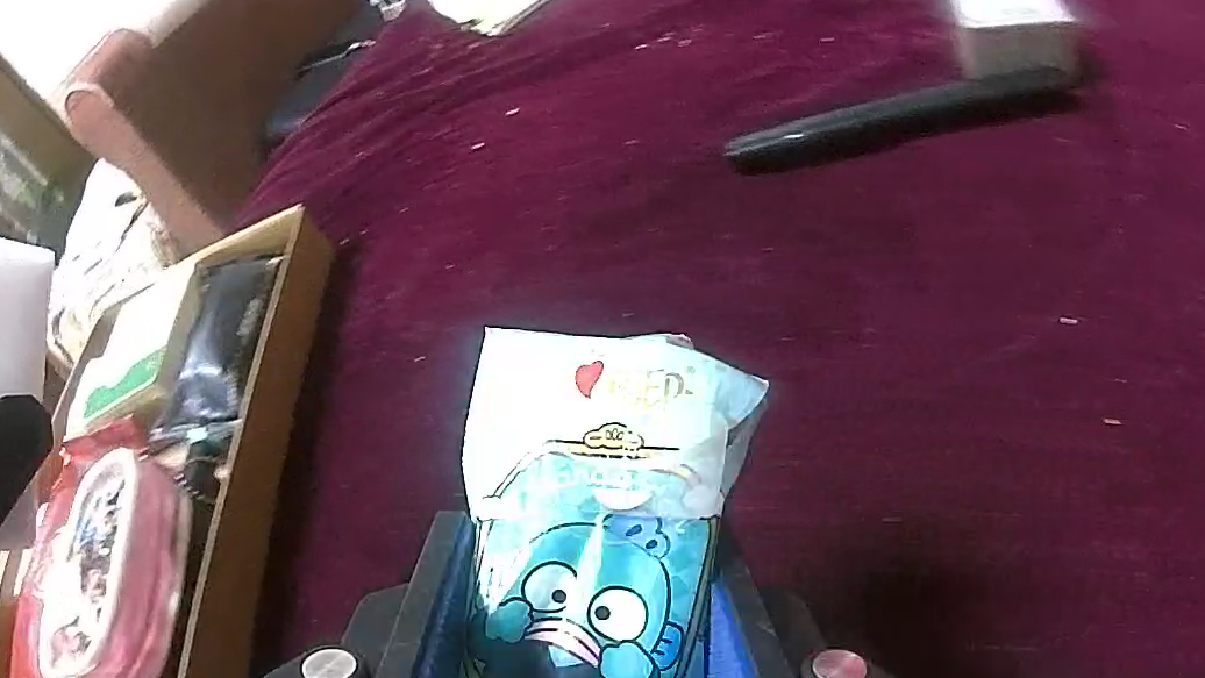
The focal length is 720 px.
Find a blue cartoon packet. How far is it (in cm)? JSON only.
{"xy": [600, 454], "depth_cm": 10.5}
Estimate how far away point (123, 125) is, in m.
1.132
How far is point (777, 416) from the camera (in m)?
0.218
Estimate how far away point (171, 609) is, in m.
0.229
